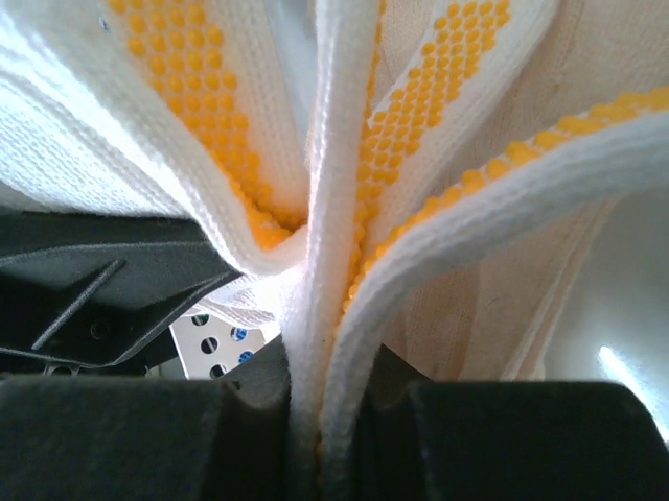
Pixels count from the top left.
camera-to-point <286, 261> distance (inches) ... 3.2
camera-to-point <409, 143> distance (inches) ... 3.3
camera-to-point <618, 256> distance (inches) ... 4.2
